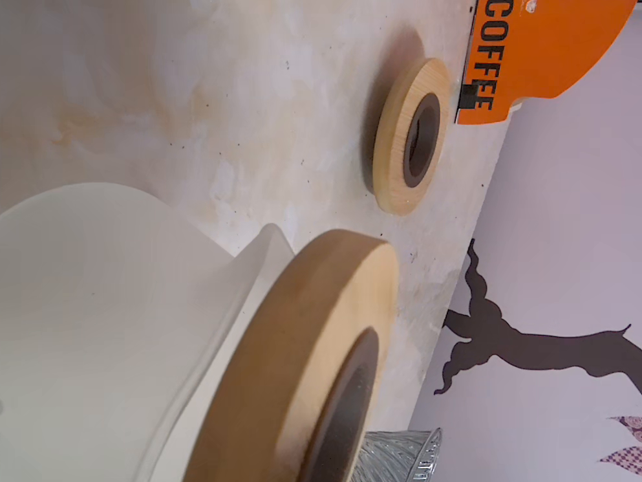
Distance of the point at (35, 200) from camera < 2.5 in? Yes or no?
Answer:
no
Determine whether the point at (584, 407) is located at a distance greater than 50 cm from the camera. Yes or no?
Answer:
yes
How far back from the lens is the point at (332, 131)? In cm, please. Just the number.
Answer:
26.9
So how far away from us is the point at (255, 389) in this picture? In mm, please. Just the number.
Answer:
66
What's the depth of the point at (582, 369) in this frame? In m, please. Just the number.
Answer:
0.694
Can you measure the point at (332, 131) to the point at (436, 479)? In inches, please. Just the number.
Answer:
27.0
